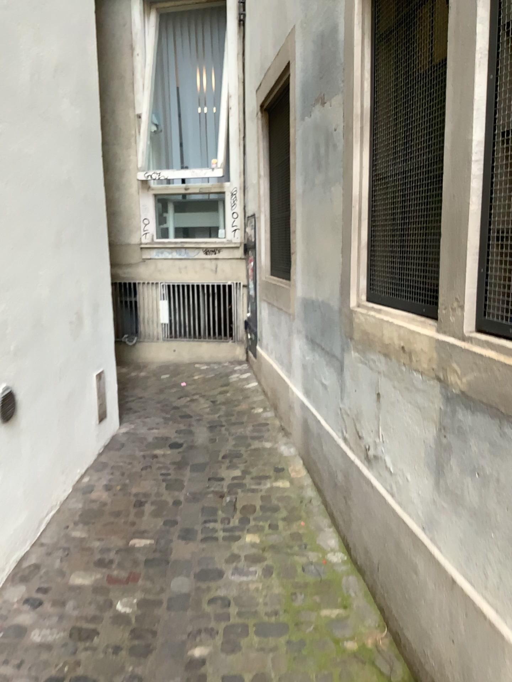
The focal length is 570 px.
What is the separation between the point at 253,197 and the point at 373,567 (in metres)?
3.21

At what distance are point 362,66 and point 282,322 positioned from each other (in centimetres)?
200

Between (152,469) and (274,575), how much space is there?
3.86ft

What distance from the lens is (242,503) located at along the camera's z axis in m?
2.87

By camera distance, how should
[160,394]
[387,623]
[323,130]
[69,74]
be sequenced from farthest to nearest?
1. [160,394]
2. [69,74]
3. [323,130]
4. [387,623]

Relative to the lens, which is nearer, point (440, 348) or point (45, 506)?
point (440, 348)

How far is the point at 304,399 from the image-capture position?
3.20 m

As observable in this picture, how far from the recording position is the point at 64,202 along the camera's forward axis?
2.94 meters

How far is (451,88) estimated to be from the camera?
150cm

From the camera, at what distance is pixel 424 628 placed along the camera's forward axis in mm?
1699

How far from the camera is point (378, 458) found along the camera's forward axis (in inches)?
84.3

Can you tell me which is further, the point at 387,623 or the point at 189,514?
the point at 189,514

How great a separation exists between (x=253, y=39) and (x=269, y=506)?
11.6ft

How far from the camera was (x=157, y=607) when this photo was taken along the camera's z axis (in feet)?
7.00

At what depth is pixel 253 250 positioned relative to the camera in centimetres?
473

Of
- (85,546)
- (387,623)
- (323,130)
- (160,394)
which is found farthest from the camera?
(160,394)

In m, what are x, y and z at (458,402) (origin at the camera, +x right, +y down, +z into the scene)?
(0.51, 0.17, 1.45)

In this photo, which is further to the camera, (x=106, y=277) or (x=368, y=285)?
(x=106, y=277)

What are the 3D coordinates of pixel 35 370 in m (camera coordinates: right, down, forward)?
(-0.99, 0.17, 2.58)

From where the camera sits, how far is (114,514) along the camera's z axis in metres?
2.76

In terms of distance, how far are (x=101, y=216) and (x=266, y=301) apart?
1404 mm

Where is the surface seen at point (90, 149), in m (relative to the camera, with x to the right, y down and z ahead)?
(-0.99, -1.11, 3.44)

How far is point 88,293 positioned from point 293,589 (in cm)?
200
